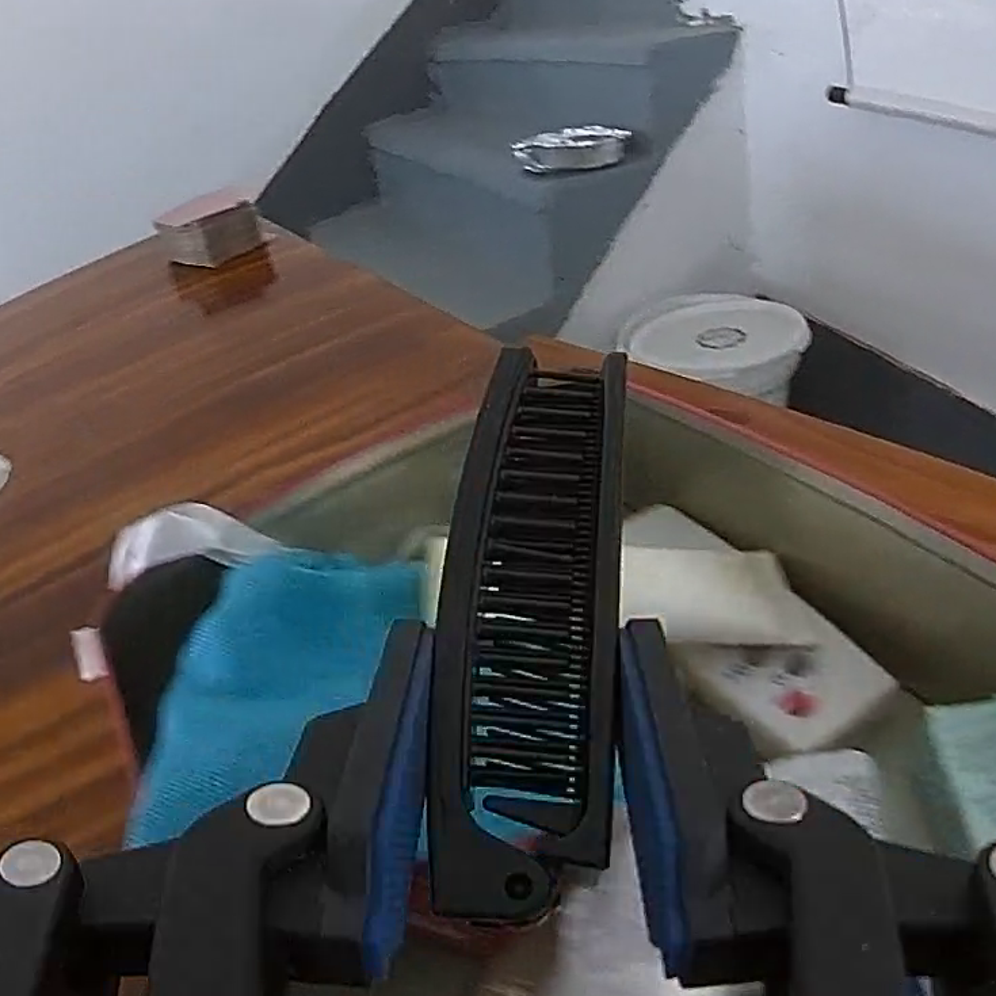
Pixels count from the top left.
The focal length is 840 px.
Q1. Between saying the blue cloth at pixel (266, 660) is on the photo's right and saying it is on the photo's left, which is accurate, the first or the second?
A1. the second

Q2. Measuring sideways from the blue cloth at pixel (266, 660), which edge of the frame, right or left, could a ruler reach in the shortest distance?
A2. left

